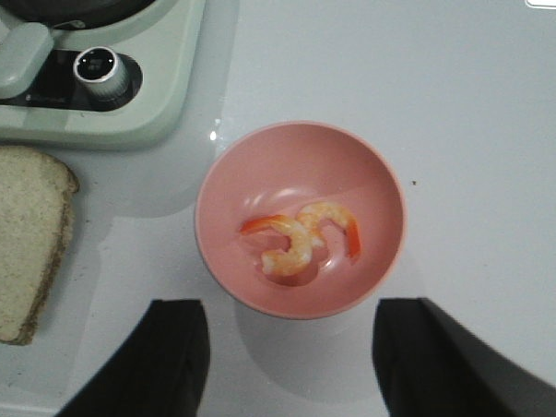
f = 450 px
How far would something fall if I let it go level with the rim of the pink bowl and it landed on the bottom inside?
5.0 cm
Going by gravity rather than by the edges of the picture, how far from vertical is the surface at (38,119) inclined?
83 deg
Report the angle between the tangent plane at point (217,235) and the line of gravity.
21 deg
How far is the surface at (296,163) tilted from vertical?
30 deg
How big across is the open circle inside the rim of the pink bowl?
12.9 cm
